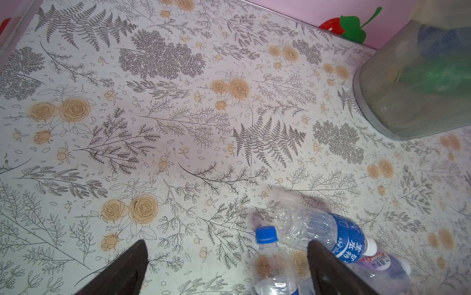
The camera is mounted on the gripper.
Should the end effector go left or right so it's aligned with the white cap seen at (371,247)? right
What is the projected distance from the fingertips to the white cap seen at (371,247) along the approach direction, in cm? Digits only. 10.3
